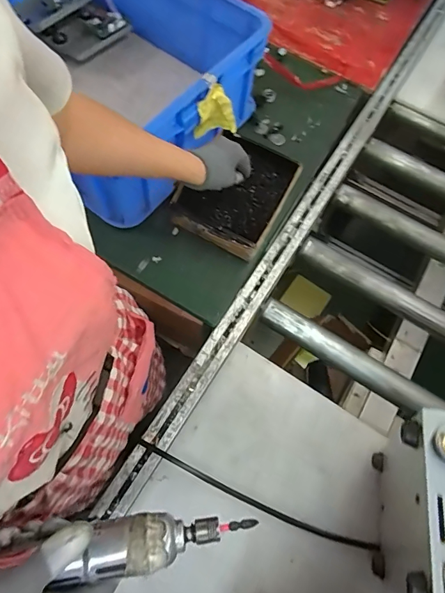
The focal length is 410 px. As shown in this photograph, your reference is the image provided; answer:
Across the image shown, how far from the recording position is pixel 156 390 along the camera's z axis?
729 millimetres

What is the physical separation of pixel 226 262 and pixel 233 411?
245 millimetres

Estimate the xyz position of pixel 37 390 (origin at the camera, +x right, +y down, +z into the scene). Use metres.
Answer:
(-0.114, 0.057, 0.265)

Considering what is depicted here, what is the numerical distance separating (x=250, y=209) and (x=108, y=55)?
1.704ft

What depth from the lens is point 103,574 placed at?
0.35m

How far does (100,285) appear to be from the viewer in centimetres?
28.8

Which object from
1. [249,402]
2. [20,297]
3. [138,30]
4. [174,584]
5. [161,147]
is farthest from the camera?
[138,30]

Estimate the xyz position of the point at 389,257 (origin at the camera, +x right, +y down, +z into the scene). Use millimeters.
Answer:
(453, -109, 1114)

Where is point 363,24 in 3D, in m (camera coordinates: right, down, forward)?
(0.346, -0.668, 0.943)

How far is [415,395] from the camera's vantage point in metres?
0.68

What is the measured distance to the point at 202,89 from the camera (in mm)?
610

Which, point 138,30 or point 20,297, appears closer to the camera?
point 20,297

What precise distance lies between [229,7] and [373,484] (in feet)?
2.65

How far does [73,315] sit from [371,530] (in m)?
0.52

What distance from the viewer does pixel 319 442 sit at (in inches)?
25.08

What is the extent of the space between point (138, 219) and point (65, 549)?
50.9 centimetres

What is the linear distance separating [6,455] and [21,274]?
111 millimetres

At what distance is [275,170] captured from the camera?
736mm

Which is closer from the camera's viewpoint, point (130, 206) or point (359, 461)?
point (359, 461)

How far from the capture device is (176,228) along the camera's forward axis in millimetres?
735

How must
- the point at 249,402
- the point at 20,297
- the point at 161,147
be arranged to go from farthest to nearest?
1. the point at 249,402
2. the point at 161,147
3. the point at 20,297

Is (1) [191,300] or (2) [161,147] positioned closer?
(2) [161,147]

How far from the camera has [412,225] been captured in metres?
0.79
